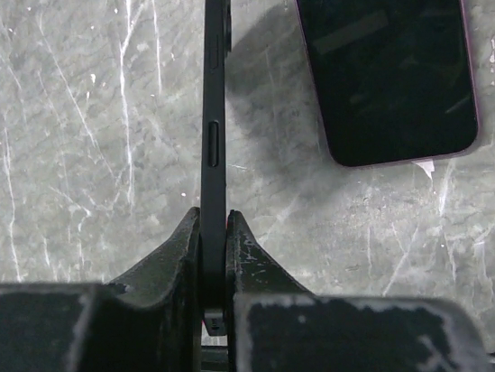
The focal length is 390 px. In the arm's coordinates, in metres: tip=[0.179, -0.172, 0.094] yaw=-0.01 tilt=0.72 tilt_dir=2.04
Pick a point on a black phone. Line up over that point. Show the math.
Black phone: at (379, 1)
Spot straight below the gripper: (283, 165)
Gap right in the image ≈ 0.046 m
Gap up in the image ≈ 0.084 m
Image right, in the arm's axes = (cos(yaw), sin(yaw)) = (cos(-0.01), sin(-0.01)) = (1.000, -0.010)
Image up, in the arm's axes = (-sin(yaw), cos(yaw)) = (0.010, 1.000)
Move = gap right · image right + gap up · image up = 0.046 · (1.000, -0.010) + 0.084 · (0.010, 1.000) = (0.047, 0.084) m
Target = tip + move = (0.179, -0.172) + (0.047, 0.084) = (0.226, -0.088) m
Length of the move = √(0.047² + 0.084²) = 0.096 m
Lined up already (within 0.02 m)? 0.096 ≥ 0.02, so no
